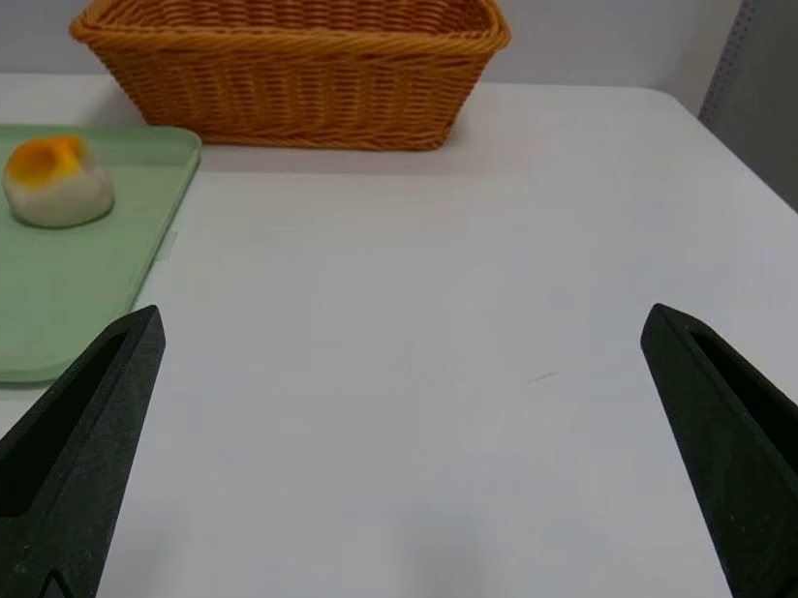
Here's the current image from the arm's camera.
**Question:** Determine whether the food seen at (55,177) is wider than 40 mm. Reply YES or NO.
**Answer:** YES

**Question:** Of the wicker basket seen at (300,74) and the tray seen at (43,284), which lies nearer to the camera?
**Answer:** The tray, it seems.

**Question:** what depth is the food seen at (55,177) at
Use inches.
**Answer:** Depth: 14.0 in.

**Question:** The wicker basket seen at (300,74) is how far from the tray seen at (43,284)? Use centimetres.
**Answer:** Somewhere around 21.6 cm.

